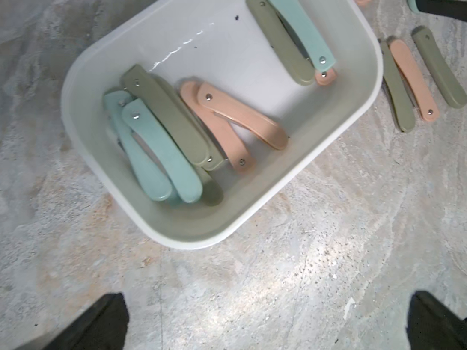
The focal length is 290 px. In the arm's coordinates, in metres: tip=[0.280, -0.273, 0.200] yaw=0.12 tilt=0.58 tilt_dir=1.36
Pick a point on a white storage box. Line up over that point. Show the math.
White storage box: pixel (223, 34)
Spot straight below the gripper: (229, 227)
Gap right in the picture: about -0.001 m
Gap up in the picture: about 0.165 m
Picture right, in the arm's axes = (cos(yaw), sin(yaw)) = (cos(0.12), sin(0.12)) = (0.993, 0.120)
Picture up, in the arm's axes = (-sin(yaw), cos(yaw)) = (-0.120, 0.993)
Move = gap right * picture right + gap up * picture up = -0.001 * (0.993, 0.120) + 0.165 * (-0.120, 0.993) = (-0.021, 0.164) m
Goal = tip + move = (0.280, -0.273) + (-0.021, 0.164) = (0.259, -0.109) m
Length of the move = sqrt((-0.021)^2 + 0.164^2) = 0.165 m
Lined up before the move (within 0.02 m)? 0.165 >= 0.02, so no
